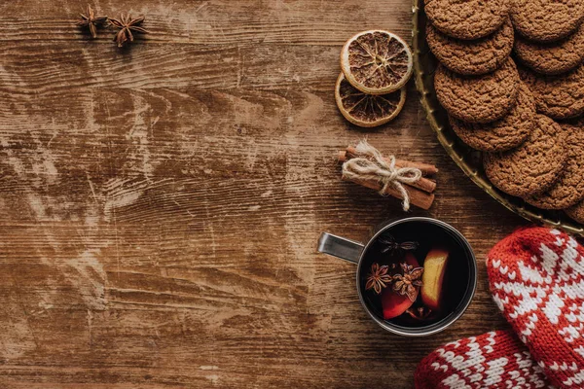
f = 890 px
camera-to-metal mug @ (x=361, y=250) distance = 65.8 centimetres
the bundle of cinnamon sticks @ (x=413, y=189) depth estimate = 70.2 centimetres
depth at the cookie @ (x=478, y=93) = 65.6 centimetres
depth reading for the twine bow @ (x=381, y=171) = 67.8 centimetres
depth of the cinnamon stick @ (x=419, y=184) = 69.6 centimetres
